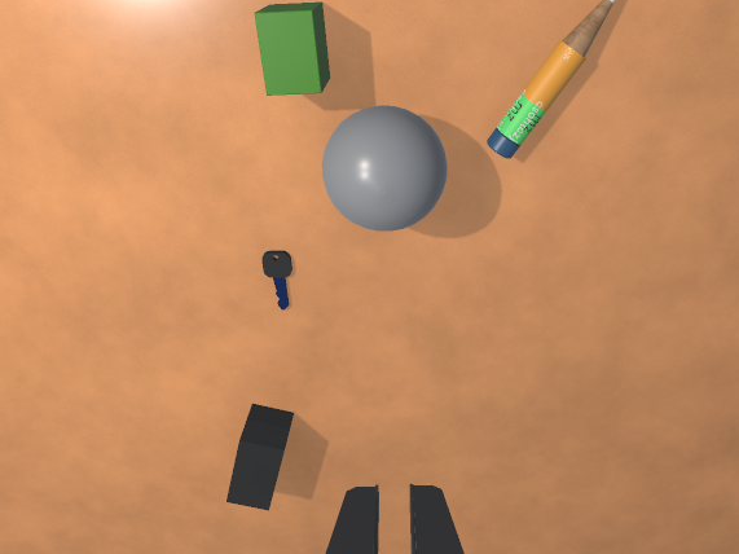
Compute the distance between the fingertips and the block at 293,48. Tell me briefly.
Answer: Distance from the fingertips to the block at 293,48: 24.6 centimeters.
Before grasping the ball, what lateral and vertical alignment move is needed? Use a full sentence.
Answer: Depth aside, aligning with the ball needs a move of 0.4 centimeters left and 0.1 centimeters up.
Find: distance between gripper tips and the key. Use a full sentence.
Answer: The key sits 29.9 centimeters from the gripper's fingertips.
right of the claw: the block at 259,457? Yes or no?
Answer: no
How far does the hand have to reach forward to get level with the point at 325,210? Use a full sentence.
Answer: The forward offset of the point at 325,210 from the gripper's fingertips along the approach axis is 27.5 centimeters.
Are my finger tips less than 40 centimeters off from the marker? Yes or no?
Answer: yes
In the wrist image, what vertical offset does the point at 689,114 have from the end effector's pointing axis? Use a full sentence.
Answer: Seen from the wrist camera, the point at 689,114 sits off the gripper axis vertically, at 1.2 centimeters up.
